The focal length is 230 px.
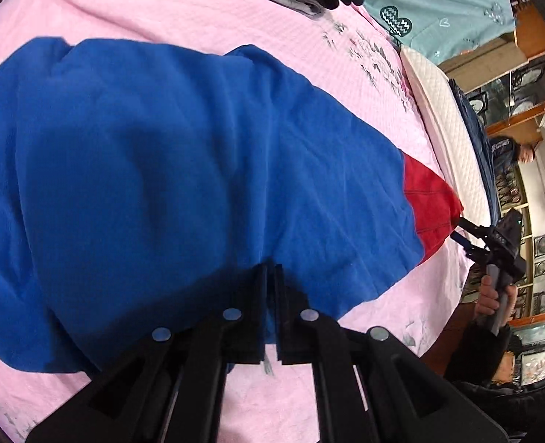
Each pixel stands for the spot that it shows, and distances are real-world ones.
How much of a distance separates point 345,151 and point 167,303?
18.3 centimetres

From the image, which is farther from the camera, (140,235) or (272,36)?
(272,36)

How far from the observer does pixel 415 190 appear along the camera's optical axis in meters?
0.261

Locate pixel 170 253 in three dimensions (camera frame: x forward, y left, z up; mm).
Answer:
(94, 46, -15)

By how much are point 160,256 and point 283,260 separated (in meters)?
0.069

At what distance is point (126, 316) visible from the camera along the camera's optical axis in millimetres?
78

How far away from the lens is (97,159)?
0.075 m

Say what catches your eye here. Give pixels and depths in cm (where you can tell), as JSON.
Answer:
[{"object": "pants", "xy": [178, 171], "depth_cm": 9.9}, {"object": "pink bedsheet", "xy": [200, 20]}]

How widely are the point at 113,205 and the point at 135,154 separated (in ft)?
0.085

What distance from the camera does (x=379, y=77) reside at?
0.349 meters

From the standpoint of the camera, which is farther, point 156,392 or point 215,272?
point 215,272

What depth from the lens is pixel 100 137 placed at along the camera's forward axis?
75 mm

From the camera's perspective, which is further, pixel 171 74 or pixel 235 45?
pixel 235 45

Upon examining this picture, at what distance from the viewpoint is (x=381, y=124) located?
0.292 metres

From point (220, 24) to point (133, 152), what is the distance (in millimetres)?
179

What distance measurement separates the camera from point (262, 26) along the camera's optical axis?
0.188 metres

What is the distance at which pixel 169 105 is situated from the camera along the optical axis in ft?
0.322

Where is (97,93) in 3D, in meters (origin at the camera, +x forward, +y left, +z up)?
(0.074, 0.089, 0.064)
